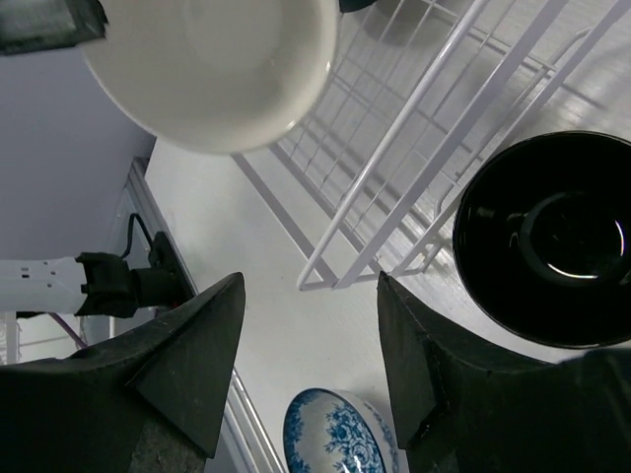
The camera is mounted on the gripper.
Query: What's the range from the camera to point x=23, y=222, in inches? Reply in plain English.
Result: Point x=23, y=222 has a depth from the camera of 29.2 in.
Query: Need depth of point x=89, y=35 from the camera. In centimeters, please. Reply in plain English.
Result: From where the picture was taken, point x=89, y=35 is about 15.7 cm away.
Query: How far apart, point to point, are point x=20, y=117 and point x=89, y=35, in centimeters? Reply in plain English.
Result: The straight-line distance between point x=20, y=117 and point x=89, y=35 is 61.5 cm.
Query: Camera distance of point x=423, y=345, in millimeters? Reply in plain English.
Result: In camera coordinates, point x=423, y=345 has a depth of 80 mm.
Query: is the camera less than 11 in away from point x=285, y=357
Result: no
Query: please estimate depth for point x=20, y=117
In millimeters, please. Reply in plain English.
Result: Point x=20, y=117 sits 617 mm from the camera.
